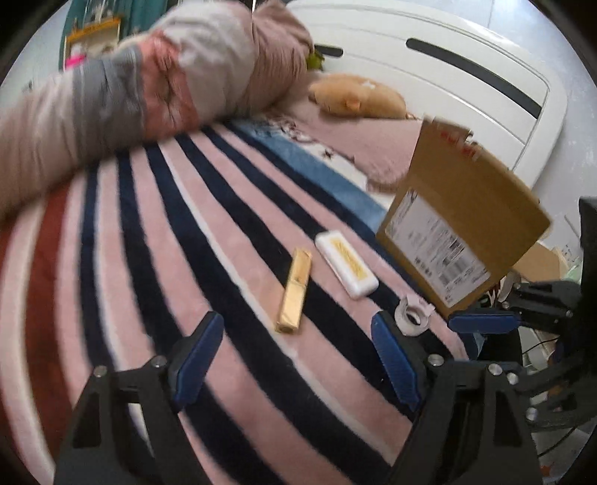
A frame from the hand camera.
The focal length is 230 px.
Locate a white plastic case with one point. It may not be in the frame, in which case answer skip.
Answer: [346, 269]
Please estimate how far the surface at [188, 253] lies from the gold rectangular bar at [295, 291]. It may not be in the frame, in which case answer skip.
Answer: 119mm.
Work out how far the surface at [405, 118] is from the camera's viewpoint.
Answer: 510mm.
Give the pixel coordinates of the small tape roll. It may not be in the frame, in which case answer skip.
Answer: [412, 319]
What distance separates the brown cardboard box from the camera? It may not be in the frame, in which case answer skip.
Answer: 182mm.
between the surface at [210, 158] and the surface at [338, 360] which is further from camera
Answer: The surface at [210, 158].
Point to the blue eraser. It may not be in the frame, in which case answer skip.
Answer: skip
